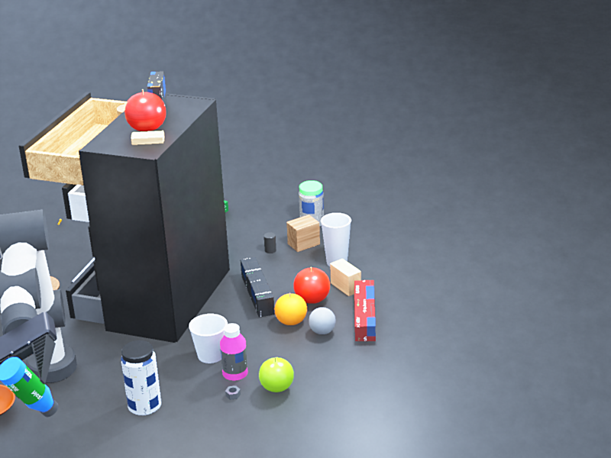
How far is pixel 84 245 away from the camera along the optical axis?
273.4 cm

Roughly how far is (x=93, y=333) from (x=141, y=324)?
118mm

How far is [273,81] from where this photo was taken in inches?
142.48

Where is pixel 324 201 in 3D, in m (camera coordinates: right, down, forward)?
(0.049, -0.071, 2.887)

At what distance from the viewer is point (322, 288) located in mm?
2436

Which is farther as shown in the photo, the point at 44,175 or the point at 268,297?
the point at 268,297

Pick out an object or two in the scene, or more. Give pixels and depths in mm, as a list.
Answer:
- nut (232, 392): 2184 mm
- cup (208, 337): 2247 mm

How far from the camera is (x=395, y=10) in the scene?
165.06 inches

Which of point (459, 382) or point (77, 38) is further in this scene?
point (77, 38)

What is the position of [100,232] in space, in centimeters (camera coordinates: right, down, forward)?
(-42.2, 0.7, 227.7)

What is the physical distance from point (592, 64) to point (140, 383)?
216.1 cm

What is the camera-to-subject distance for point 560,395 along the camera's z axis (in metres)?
2.164

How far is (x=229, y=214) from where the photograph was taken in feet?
9.329

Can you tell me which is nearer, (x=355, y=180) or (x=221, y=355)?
(x=221, y=355)

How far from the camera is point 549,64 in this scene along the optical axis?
144.20 inches

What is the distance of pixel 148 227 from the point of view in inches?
87.79

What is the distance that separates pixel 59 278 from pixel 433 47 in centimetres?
176.7

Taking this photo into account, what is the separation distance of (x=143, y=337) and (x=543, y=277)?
0.916m
